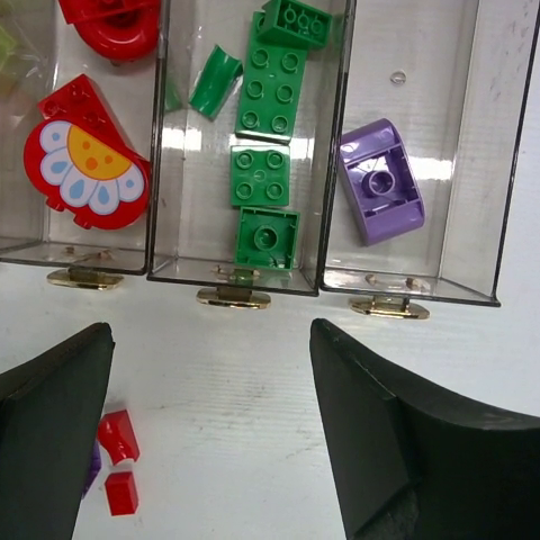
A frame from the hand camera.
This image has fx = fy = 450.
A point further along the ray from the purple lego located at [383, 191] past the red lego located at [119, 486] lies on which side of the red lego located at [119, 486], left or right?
left
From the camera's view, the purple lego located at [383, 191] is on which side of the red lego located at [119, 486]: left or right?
right
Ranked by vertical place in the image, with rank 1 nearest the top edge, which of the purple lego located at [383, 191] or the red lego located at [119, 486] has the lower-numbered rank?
the purple lego
